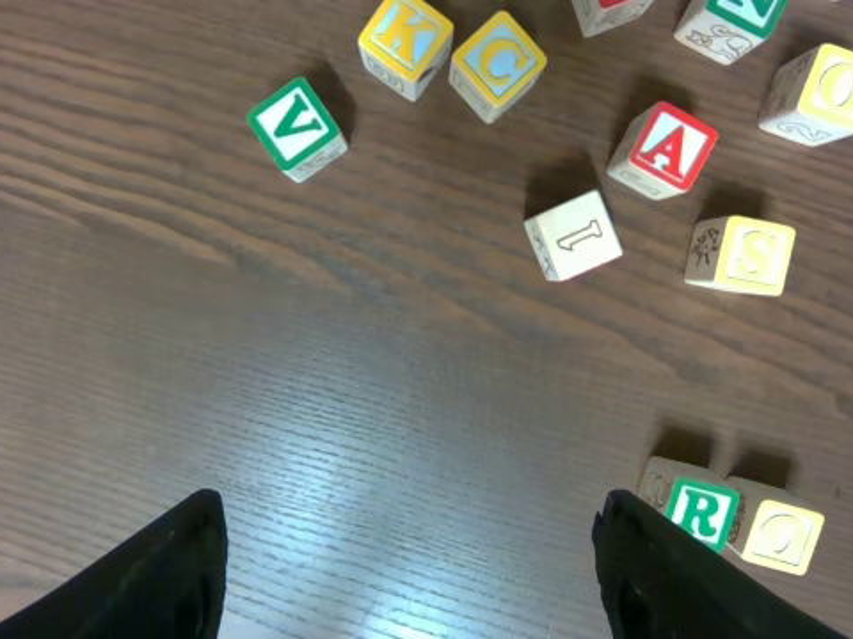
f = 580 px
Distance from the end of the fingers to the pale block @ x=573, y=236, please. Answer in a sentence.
Distance is 17.9 cm.
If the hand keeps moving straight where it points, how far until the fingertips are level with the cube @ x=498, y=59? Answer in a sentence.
That'd be 19.2 cm.
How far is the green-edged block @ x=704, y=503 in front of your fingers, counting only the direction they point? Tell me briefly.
About 12.2 cm, forward only.
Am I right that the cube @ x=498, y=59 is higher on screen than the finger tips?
Yes.
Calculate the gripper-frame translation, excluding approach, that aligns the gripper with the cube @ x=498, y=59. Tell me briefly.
3.9 cm right and 6.4 cm up in the gripper frame.
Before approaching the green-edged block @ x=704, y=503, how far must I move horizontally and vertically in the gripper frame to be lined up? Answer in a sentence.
The sideways and vertical offset from the gripper's axis to the green-edged block @ x=704, y=503 is 13.3 cm right and 11.2 cm down.
